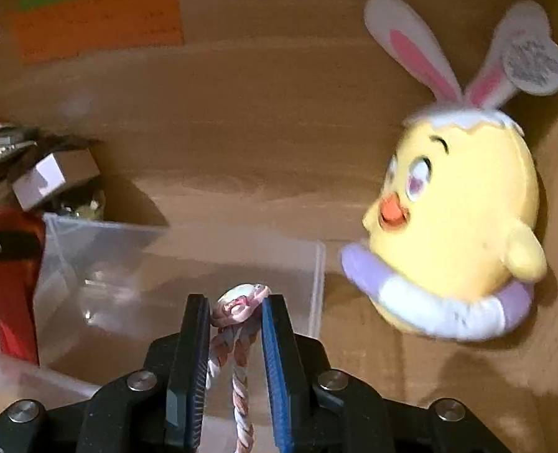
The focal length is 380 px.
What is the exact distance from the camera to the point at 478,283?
23.2 cm

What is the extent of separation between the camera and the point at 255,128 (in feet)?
1.214

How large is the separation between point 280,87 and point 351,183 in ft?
0.394

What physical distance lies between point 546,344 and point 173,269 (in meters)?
0.321

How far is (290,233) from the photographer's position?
427 mm

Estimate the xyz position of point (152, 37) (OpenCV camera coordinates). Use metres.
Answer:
(-0.120, -0.185, 0.328)

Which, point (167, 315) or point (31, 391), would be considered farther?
point (167, 315)

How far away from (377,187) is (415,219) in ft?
0.453

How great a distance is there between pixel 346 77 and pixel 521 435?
1.106ft

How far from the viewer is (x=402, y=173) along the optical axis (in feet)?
0.901

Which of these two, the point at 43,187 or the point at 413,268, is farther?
the point at 43,187

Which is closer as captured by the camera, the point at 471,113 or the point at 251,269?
the point at 471,113

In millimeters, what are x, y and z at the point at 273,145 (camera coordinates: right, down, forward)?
(-5, -80, 378)

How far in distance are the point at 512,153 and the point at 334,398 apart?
0.223 m

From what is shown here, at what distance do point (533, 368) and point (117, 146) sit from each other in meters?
0.464

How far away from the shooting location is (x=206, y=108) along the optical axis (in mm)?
363

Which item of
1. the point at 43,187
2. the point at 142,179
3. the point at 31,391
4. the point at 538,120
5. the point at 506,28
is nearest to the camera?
the point at 31,391

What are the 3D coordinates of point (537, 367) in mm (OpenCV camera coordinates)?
(211, 113, 243)

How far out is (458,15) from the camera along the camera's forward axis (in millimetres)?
284

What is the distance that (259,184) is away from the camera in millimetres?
402

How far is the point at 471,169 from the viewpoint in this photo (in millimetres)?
229

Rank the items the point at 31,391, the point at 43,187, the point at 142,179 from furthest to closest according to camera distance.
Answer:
the point at 142,179 > the point at 43,187 > the point at 31,391

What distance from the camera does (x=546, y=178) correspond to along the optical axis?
257 millimetres
